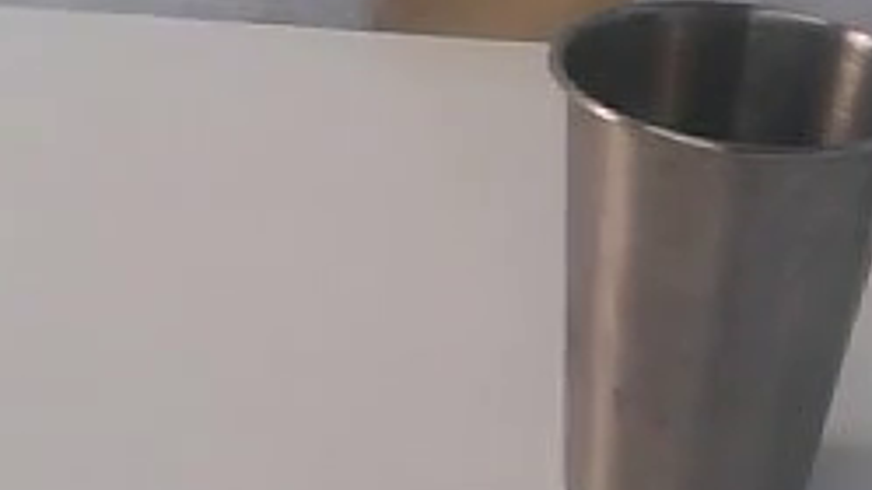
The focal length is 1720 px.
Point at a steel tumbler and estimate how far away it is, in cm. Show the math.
Position in the image: (730, 285)
Edge pixels: (565, 232), (853, 329)
Size in pixels = √((853 − 565)² + (329 − 232)²) = 304 px
Real size ≈ 6.8 cm
Depth = focal length × real size / size in pixels = 1720 × 6.8 / 304 = 38.5 cm
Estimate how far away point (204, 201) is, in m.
0.570
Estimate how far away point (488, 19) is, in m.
0.750
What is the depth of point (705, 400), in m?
0.387
